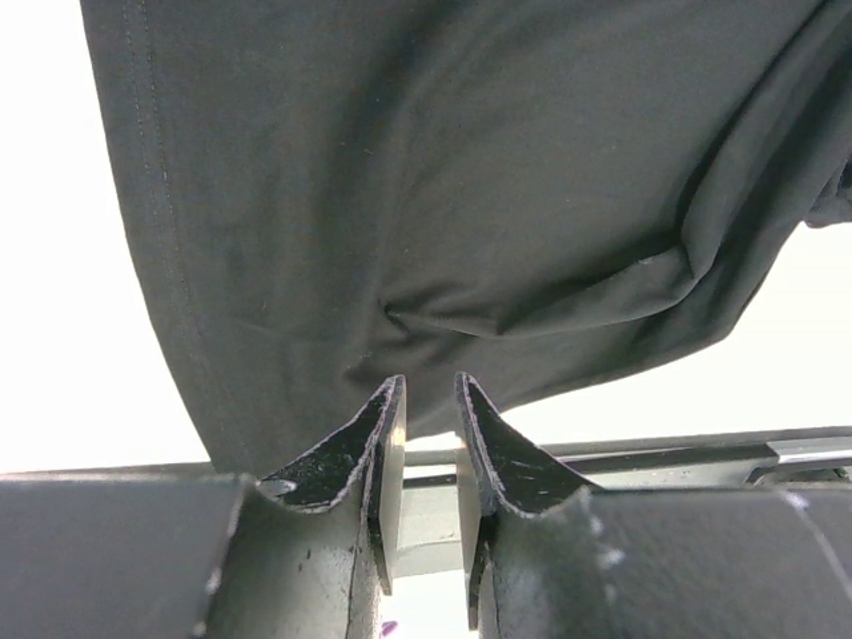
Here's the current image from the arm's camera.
Measure the sideways offset of the black t-shirt at (537, 196) from the jaws.
A) 6 centimetres to the right B) 6 centimetres to the left
Answer: A) 6 centimetres to the right
Please estimate how far the black t-shirt at (537, 196) lies ahead of the gripper tips along its pointing axis.
A) 6 centimetres B) 15 centimetres C) 9 centimetres
Answer: B) 15 centimetres
